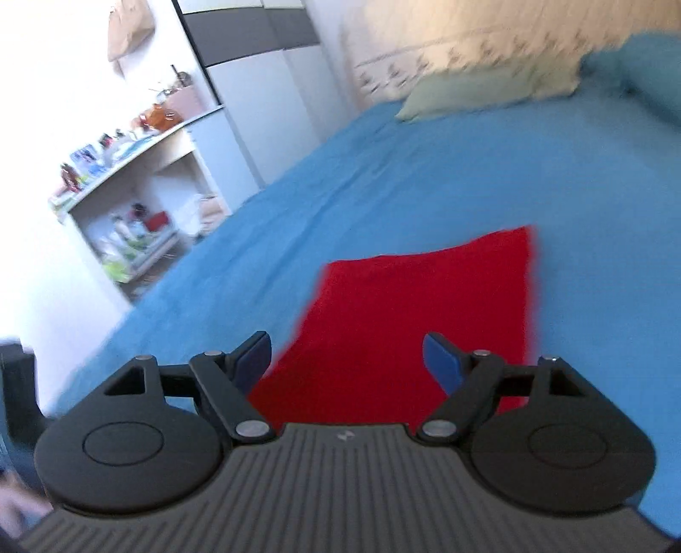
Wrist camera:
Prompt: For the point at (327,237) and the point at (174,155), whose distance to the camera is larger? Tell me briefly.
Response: The point at (174,155) is the farther one.

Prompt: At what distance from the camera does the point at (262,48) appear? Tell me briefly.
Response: Its depth is about 1.161 metres.

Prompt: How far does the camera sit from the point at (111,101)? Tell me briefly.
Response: It's about 0.940 metres away.

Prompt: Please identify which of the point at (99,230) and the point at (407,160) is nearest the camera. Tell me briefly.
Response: Pretty sure it's the point at (407,160).

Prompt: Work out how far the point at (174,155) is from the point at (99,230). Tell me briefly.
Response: The distance is about 0.443 metres.

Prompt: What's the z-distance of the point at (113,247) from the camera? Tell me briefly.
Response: I'd say 0.977 metres.

